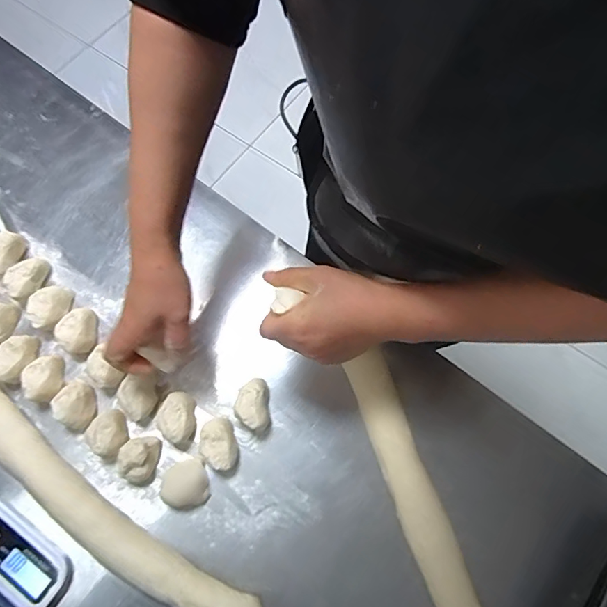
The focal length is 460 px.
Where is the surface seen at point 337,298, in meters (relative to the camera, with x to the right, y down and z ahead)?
(0.029, -0.004, 0.385)

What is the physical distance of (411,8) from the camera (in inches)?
8.49

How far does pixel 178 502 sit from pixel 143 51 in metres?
0.44

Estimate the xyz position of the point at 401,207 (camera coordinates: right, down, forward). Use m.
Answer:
(0.064, -0.063, 0.301)

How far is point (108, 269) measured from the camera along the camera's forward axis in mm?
598

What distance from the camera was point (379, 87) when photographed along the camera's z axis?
25.5cm

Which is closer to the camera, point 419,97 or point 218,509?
point 419,97

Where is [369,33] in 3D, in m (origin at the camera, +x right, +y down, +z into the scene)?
(0.035, -0.143, 0.242)

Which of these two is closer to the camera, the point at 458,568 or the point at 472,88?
the point at 472,88

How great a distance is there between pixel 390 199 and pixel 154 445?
381 mm

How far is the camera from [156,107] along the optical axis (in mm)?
386

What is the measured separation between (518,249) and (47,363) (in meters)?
0.51

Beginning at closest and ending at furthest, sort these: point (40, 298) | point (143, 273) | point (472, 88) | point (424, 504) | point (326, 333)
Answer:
point (472, 88) → point (326, 333) → point (143, 273) → point (424, 504) → point (40, 298)

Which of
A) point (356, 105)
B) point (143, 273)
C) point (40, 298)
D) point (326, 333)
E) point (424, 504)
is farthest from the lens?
point (40, 298)

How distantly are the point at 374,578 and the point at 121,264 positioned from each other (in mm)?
478

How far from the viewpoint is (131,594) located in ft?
1.58

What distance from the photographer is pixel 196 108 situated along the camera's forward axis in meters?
0.41

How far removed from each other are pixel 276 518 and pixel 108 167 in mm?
509

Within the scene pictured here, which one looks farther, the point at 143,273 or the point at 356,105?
the point at 143,273

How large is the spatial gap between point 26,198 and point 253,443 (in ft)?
1.50

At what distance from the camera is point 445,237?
0.990ft

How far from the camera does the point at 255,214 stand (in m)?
0.95

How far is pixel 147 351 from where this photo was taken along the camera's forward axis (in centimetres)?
46.5
